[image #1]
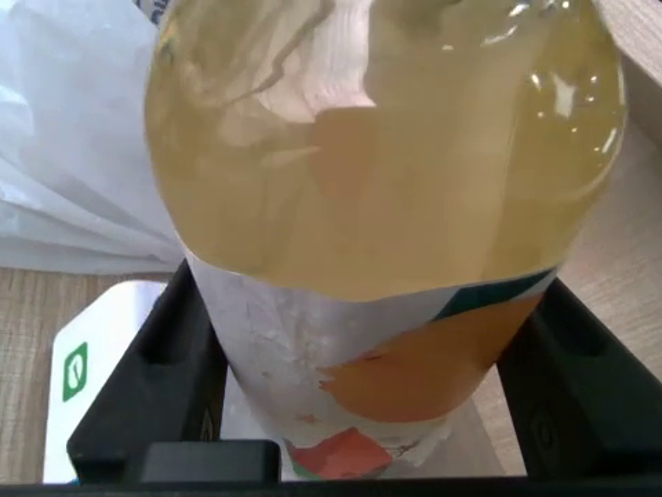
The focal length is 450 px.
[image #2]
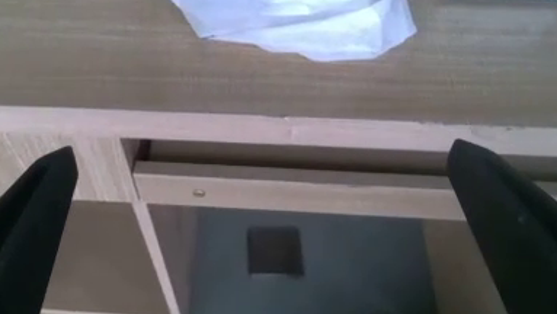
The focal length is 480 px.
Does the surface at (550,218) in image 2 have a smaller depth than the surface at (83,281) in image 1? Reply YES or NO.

YES.

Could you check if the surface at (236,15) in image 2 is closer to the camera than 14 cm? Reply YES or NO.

NO.

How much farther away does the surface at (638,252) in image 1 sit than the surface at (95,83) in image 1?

15.9 cm.

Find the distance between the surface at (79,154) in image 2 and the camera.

33.6 cm.

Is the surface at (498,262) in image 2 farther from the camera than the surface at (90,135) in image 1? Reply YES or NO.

NO.

